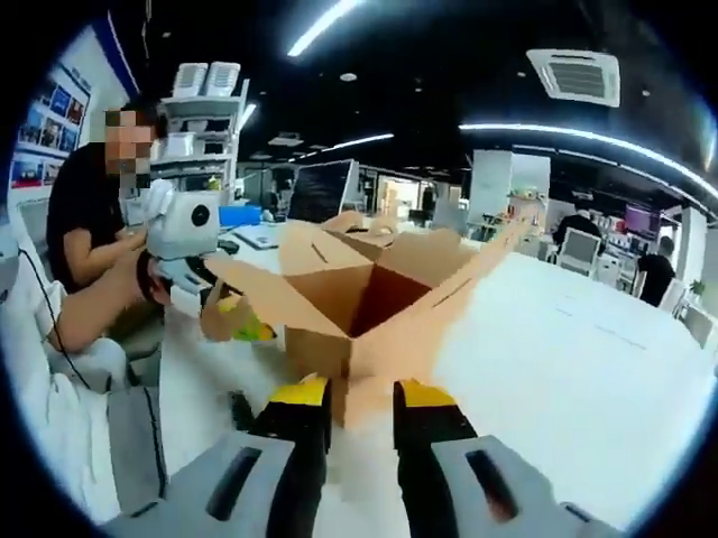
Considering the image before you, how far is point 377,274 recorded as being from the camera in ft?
0.739

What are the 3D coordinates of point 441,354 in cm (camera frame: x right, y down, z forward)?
(8.5, 9.1, 23.2)

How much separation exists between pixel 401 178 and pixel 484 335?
17.494ft

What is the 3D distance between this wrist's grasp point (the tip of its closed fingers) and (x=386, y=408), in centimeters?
6.2

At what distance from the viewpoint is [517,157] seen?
3.088 meters

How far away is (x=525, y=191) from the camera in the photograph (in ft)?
9.950

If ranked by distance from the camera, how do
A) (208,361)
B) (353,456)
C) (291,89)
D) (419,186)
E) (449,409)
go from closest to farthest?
(449,409) < (353,456) < (208,361) < (291,89) < (419,186)

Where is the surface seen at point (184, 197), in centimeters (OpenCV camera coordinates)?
(-16.6, -6.8, 16.7)

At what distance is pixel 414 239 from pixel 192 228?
0.221m

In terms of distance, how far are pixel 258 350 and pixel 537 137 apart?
5.212 meters

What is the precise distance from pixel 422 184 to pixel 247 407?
5.517 meters

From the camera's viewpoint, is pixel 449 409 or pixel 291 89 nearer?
pixel 449 409

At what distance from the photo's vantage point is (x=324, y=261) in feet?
0.712

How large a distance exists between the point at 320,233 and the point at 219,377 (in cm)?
18.0

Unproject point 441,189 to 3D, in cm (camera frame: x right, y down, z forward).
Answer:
(183.3, -186.0, 505.0)

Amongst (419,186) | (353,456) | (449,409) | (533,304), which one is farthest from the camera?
(419,186)

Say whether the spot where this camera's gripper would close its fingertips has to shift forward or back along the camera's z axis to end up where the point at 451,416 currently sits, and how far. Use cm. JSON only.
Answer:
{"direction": "back", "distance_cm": 5.6}

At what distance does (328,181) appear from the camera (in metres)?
0.750

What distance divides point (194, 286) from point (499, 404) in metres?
0.280

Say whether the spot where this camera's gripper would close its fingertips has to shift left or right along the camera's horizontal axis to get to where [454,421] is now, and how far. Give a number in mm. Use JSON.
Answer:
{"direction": "right", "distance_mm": 22}

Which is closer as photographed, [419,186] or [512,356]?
[512,356]

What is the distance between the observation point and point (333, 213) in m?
0.715

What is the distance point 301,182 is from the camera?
34.79 inches

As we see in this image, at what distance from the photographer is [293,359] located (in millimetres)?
188

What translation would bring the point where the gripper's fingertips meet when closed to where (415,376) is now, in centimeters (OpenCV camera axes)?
(3.4, 3.4, 5.5)

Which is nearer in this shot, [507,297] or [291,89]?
[507,297]

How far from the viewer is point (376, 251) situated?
32.9cm
